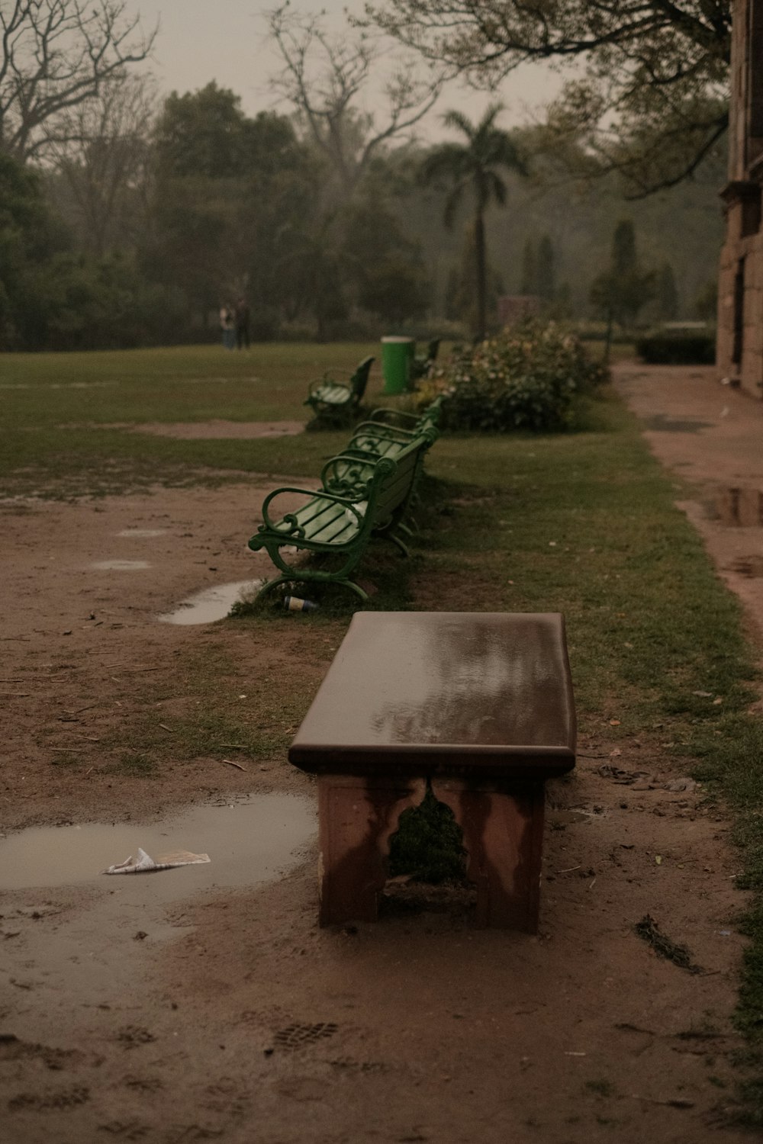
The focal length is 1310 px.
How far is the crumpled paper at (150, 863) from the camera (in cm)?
374.2
